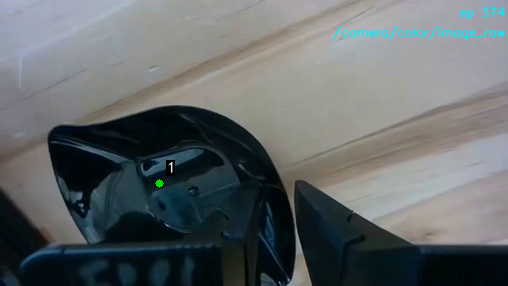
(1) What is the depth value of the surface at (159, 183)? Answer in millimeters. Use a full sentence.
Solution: Relative to the camera, the surface at (159, 183) sits at a depth of 114 mm.
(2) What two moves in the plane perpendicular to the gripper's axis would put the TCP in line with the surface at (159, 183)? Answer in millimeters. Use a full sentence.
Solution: Relative to where the gripper currently aims, the surface at (159, 183) lies 53 mm left and 1 mm up.
